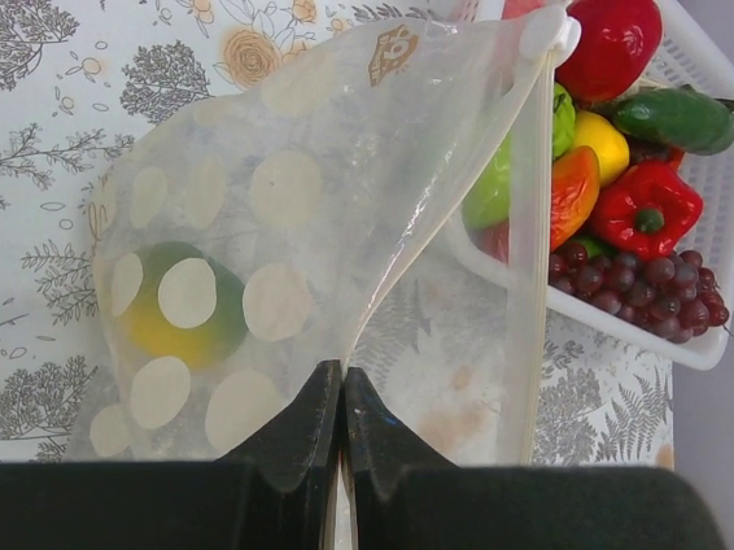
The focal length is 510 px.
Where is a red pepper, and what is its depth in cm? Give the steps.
Location: (643, 213)
Endpoints: (614, 245), (680, 179)
Size in pixels = sqrt((680 - 614)^2 + (245 - 179)^2) = 93 px
Physical size: about 7.2 cm
Depth = focal length * physical size / size in pixels = 510 * 7.2 / 93 = 39.5 cm
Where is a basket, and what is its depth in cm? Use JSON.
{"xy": [689, 59], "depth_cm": 42.7}
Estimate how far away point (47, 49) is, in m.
0.274
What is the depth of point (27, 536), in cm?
3.0
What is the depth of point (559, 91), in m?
0.384
